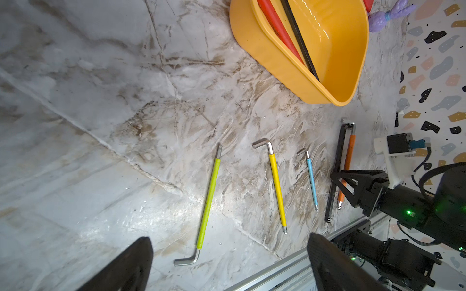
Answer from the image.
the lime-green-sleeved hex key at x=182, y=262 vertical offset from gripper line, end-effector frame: down by 0.139 meters
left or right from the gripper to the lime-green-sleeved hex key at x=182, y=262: left
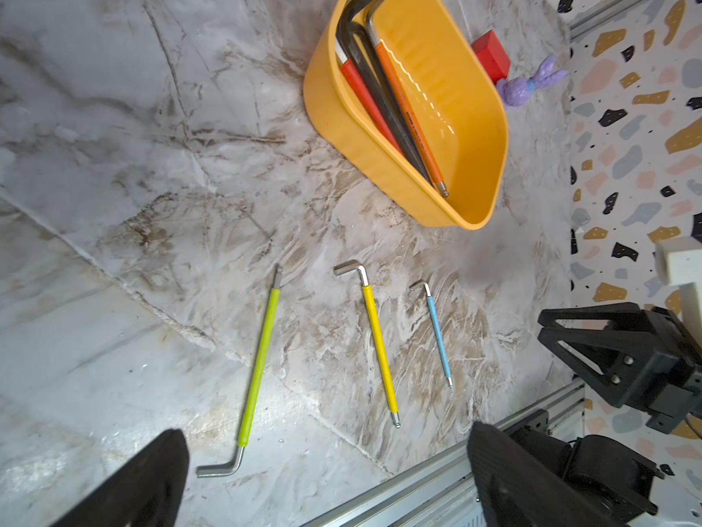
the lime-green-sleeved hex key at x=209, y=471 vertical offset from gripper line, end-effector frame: down by 0.142 meters
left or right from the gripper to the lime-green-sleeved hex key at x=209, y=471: left
